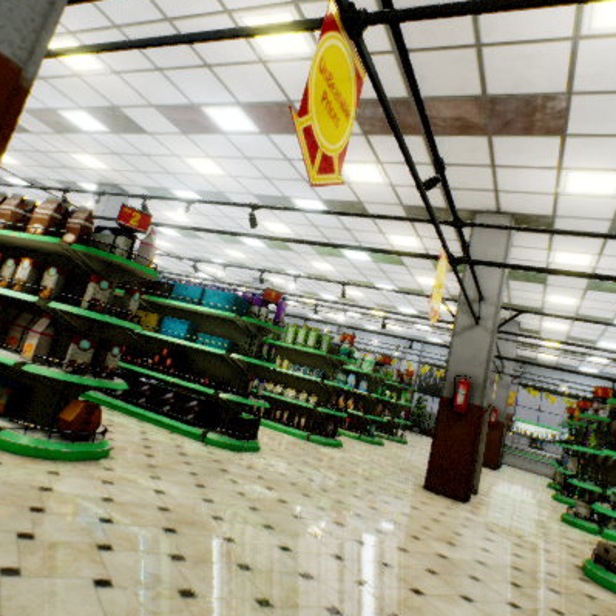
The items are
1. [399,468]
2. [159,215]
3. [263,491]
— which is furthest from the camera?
[159,215]

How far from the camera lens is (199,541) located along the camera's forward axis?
11.7 ft

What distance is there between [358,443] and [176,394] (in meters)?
6.98

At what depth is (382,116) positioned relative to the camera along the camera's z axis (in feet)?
22.2

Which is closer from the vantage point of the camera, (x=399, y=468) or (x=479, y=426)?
(x=479, y=426)

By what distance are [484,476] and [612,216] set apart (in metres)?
8.24

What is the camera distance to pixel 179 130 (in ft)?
28.7

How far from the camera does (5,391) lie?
4.92m

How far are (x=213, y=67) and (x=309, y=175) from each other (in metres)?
5.27

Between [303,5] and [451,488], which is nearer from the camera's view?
[303,5]

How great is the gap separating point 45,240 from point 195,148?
17.7 ft

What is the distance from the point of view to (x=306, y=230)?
42.8ft

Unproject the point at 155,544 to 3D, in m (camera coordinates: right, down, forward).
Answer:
(-0.99, 1.50, 3.29)

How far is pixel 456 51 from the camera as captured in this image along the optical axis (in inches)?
204

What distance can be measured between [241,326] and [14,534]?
5.16 metres

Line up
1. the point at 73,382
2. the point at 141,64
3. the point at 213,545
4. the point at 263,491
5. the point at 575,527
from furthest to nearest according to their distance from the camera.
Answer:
the point at 575,527, the point at 141,64, the point at 263,491, the point at 73,382, the point at 213,545

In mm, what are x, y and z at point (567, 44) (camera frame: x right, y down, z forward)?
(2548, -2617, 4752)

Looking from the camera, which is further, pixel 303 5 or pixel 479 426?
pixel 479 426

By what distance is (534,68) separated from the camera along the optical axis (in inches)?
204

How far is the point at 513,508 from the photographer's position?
9.30 m

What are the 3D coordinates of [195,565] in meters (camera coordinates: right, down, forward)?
(-0.69, 1.55, 3.14)

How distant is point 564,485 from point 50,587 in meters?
13.0

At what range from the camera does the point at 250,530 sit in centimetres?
409
